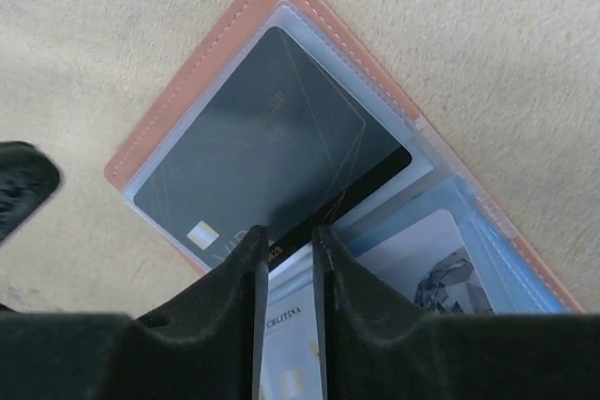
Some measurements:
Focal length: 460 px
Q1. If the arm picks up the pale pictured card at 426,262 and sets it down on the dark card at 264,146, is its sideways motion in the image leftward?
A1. yes

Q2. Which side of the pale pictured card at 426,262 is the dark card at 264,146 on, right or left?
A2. left

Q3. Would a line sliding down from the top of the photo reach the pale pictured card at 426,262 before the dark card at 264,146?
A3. no

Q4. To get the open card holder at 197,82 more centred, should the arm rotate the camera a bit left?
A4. yes

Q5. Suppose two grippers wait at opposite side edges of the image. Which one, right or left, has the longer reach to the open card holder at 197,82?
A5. right

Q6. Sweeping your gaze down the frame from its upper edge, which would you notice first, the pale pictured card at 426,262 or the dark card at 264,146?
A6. the dark card

